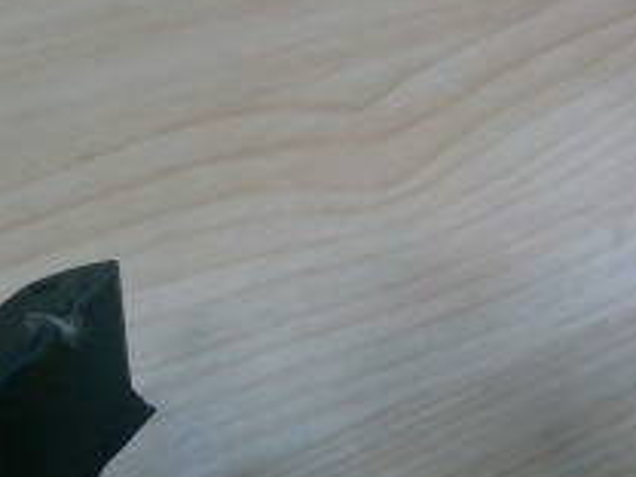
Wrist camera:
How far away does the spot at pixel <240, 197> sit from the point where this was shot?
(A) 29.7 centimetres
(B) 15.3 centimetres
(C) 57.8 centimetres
(B)
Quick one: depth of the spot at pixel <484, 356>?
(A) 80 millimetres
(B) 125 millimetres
(B)
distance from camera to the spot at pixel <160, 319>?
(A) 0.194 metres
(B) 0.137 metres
(B)
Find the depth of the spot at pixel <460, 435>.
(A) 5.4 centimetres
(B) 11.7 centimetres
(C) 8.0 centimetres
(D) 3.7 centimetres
(B)
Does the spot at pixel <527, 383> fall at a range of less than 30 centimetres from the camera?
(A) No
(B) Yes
(B)
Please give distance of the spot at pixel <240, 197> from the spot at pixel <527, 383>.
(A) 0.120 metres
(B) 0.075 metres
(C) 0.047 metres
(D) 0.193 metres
(B)
